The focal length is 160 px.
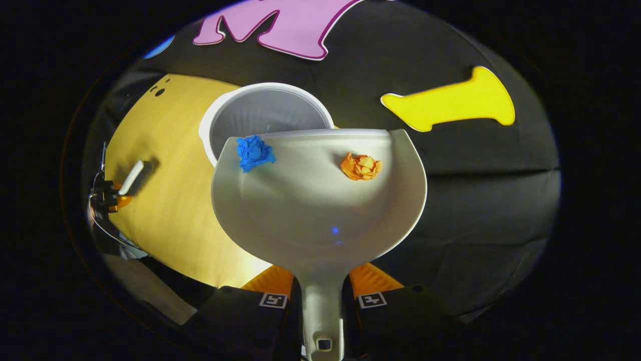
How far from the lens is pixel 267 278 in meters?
0.09

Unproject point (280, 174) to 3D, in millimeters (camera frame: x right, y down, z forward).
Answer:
(-46, -12, 173)

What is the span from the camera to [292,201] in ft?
0.55

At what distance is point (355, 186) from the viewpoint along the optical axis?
169mm

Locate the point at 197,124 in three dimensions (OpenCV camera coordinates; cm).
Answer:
(-39.6, -21.6, 35.9)

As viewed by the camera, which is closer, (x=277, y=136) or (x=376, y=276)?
(x=376, y=276)

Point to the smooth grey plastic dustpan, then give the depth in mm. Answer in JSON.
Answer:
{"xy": [320, 210], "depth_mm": 163}

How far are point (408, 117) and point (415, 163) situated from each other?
174mm

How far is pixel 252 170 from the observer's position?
17.5 cm

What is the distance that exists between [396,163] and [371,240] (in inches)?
3.97

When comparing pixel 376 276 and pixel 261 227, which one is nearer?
pixel 376 276

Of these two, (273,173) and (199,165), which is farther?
(199,165)

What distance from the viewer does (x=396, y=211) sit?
0.15 metres

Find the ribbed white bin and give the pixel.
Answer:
(250, 113)

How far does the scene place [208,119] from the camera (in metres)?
0.19

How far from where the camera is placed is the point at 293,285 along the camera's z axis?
0.08 metres

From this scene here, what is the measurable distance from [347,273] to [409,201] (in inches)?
3.75

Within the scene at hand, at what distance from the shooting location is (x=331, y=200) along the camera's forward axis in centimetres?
16.6

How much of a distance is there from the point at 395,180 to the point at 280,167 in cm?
13.1
